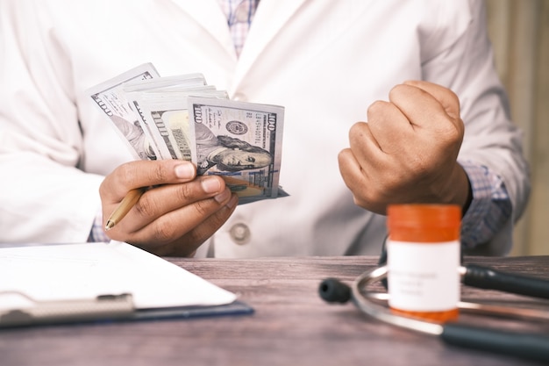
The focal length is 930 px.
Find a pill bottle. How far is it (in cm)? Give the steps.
Pixel: (424, 261)
Edges: (422, 204), (426, 319)
Size in the image = √((426 - 422)² + (319 - 204)²) = 115 px
Real size ≈ 6.1 cm
Distance = focal length · real size / size in the image = 930 · 6.1 / 115 = 49.3 cm
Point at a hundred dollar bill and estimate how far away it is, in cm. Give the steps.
Pixel: (238, 144)
Edges: (198, 96), (278, 196)
Size in the image = √((278 - 198)² + (196 - 96)²) = 128 px
Real size ≈ 10.0 cm
Distance = focal length · real size / size in the image = 930 · 10.0 / 128 = 72.7 cm
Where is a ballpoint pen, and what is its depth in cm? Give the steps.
Pixel: (124, 207)
Edges: (105, 230), (141, 188)
Size in the image = √((141 - 105)² + (230 - 188)²) = 55 px
Real size ≈ 4.3 cm
Distance = focal length · real size / size in the image = 930 · 4.3 / 55 = 72.7 cm
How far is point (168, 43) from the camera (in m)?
0.930
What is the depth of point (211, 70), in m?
0.921
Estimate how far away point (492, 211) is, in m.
0.890
